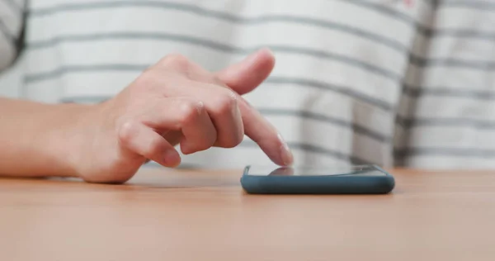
> Depth to the smartphone, please. Roughly is fine.
42 centimeters.
